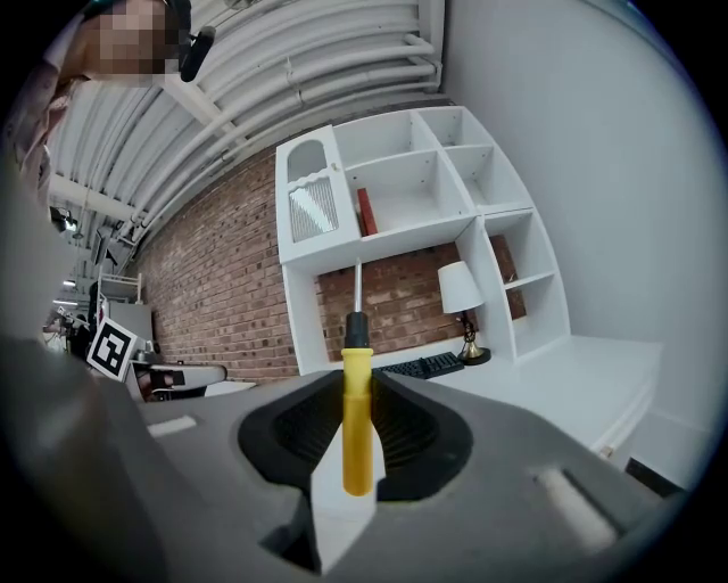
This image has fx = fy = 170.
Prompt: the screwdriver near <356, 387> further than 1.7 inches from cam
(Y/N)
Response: Y

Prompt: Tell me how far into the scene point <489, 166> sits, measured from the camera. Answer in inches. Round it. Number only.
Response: 21

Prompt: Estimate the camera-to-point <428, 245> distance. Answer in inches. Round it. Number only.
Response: 26

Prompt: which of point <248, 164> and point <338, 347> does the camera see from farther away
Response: point <248, 164>

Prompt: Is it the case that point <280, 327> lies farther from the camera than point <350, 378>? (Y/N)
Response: Y

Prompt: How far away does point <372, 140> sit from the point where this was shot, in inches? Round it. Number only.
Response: 26

